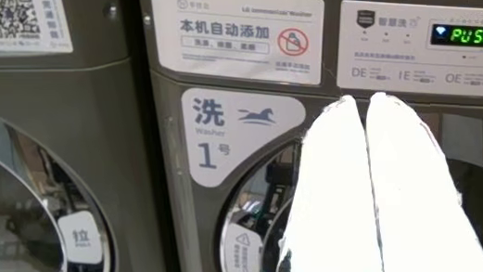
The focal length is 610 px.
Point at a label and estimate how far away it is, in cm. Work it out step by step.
Location: (231, 34)
Endpoints: (154, 26), (321, 42)
Apparent size = √((321 − 154)² + (42 − 26)²) = 168 px
Real size ≈ 19.0 cm
Depth = focal length × real size ÷ apparent size = 610 × 19.0 ÷ 168 = 69.0 cm
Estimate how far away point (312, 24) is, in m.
0.647
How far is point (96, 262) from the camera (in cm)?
92.5
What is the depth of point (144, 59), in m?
0.773
